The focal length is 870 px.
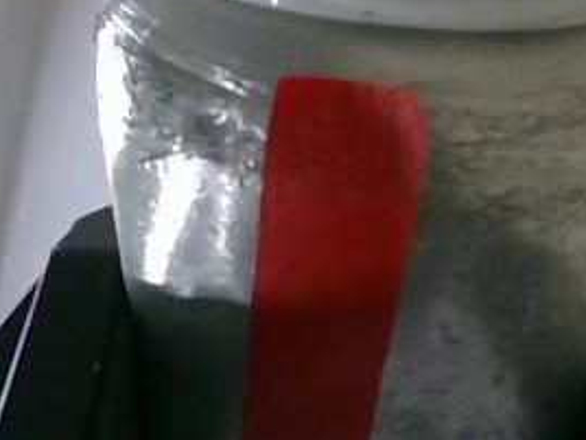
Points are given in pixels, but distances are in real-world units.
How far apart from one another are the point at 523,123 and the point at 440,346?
0.056 ft

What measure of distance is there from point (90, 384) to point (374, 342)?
0.069ft

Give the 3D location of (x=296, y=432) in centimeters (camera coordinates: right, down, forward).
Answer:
(0.0, 1.6, 6.7)

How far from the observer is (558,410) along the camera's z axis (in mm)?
70

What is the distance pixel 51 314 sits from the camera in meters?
0.071

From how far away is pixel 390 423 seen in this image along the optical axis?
6.6cm

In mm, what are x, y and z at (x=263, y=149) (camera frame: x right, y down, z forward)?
(-2, -5, 58)

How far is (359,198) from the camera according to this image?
0.190 feet

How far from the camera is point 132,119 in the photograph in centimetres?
6.4

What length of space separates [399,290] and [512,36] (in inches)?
0.74

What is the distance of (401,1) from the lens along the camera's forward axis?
5.5 centimetres

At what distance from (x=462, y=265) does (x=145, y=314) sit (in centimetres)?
2.6

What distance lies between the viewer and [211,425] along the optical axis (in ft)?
0.228

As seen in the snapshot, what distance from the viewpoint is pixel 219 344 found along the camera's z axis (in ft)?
0.214

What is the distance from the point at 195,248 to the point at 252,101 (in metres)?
0.012

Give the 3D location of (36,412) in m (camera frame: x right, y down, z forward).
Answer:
(-0.019, 0.014, 0.063)

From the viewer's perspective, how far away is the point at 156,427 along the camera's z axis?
0.244 feet
